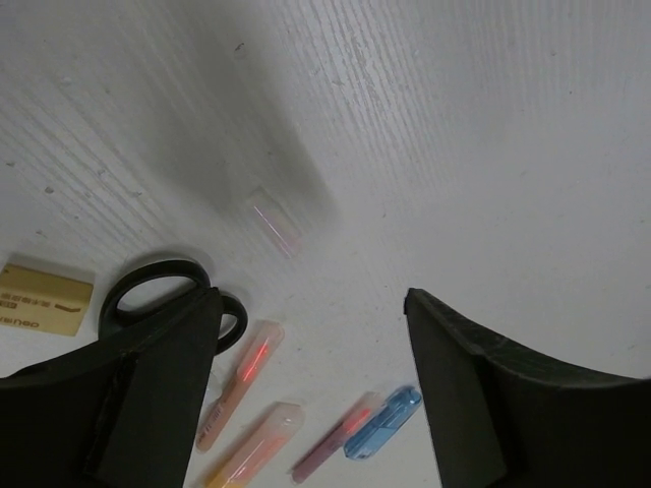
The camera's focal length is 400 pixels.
Prompt: Judging by depth only, is point (242, 271) nearer to the viewer than point (409, 25)?
Response: no

Prompt: Depth to point (495, 92), please. Round it. Answer in a sentence.
Response: Point (495, 92) sits about 6 inches away.

Prompt: Quick check: how far is point (389, 286) from point (34, 168)? Round it. Tell me briefly.
Response: 7 inches

Prompt: How far does the camera sit from point (523, 59)? Round it. Tell me briefly.
Response: Roughly 6 inches from the viewpoint.

Prompt: Could you check if point (34, 168) is closer to the camera than 2.9 inches?
Response: no

Prompt: does point (113, 241) sit further than 9 inches away from the lens
Response: no

